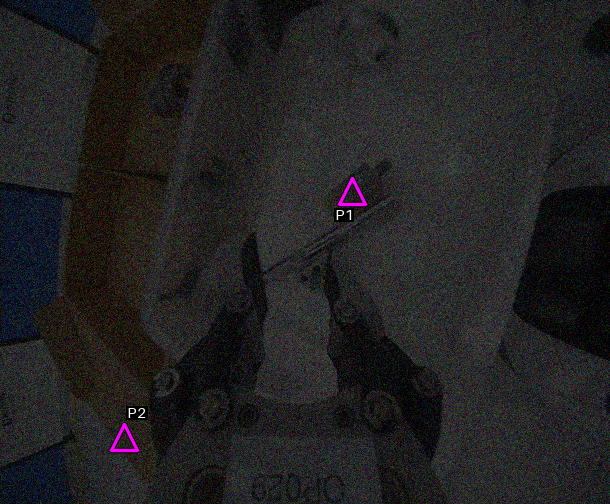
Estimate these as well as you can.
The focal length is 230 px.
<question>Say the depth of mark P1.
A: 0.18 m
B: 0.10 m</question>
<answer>A</answer>
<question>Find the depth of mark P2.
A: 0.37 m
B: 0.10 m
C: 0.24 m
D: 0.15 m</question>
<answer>A</answer>
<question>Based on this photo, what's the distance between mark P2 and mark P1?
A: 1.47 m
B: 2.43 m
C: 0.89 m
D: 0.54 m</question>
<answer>D</answer>
